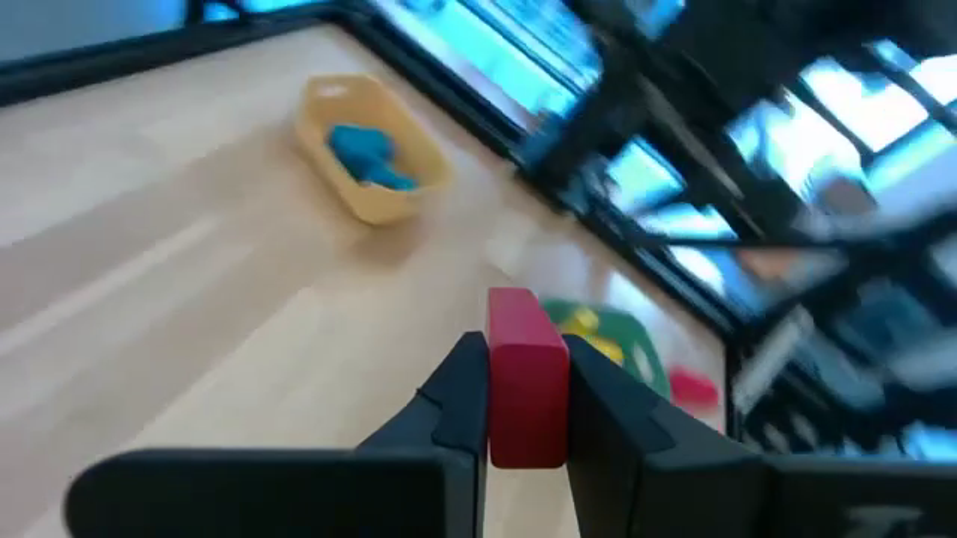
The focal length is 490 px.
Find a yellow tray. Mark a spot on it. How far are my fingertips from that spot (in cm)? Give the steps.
Where the fingertips would meet: at (527, 358), depth ≈ 11.0 cm
Yellow tray: at (350, 99), depth ≈ 49.8 cm
Forward = object depth − fingertip depth = 49.8 − 11.0 = 38.8 cm
Right of the fingertips ≈ -14.7 cm
Down from the fingertips ≈ -19.9 cm
Total distance = √(forward² + right² + down²) = √(38.8² + (-14.7)² + (-19.9)²) = 46.0 cm
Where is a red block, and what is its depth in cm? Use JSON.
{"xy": [527, 344], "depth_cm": 8.8}
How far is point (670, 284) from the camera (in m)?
0.68
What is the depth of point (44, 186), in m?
0.33
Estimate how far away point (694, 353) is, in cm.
64.3
